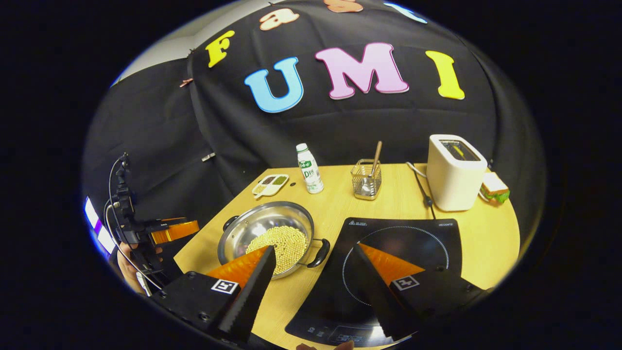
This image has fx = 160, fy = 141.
how far away is the spot at pixel x=447, y=178 from the camera in this shot
(A) 279 mm
(B) 135 mm
(C) 66 mm
(D) 32 mm
(A)
Tell me the distance from the camera to the induction cooktop located at x=403, y=243.
(A) 258 mm
(B) 490 mm
(A)
I want to know how far the spot at pixel x=284, y=133 is from the camera.
(A) 841 mm
(B) 3318 mm
(C) 1671 mm
(A)
What's the straight distance from the induction cooktop located at x=403, y=243 over to the spot at pixel x=288, y=183?
(A) 220 mm
(B) 361 mm
(C) 595 mm
(D) 133 mm
(C)
Depth reading at the spot at pixel x=439, y=158?
(A) 626 mm
(B) 320 mm
(C) 164 mm
(D) 84 mm
(B)
camera distance: the spot at pixel x=360, y=206 less than the spot at pixel x=367, y=151?
(A) No
(B) Yes
(B)
Compared with the spot at pixel x=288, y=183, is the spot at pixel x=260, y=257 closer to the camera?
(A) Yes
(B) No
(A)
